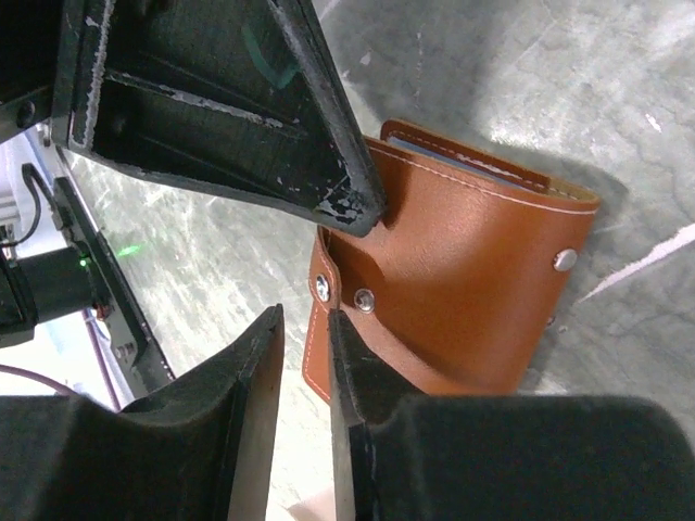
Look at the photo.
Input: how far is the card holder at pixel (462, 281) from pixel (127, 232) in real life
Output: 32.4 cm.
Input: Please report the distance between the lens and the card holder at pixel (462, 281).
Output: 13.2 cm.
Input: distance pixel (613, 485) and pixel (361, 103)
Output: 15.3 cm.
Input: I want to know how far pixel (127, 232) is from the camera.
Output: 37.6 cm.
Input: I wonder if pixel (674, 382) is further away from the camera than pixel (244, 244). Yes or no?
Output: No.
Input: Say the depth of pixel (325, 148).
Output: 12.5 cm.
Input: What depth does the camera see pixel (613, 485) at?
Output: 3.0 cm.
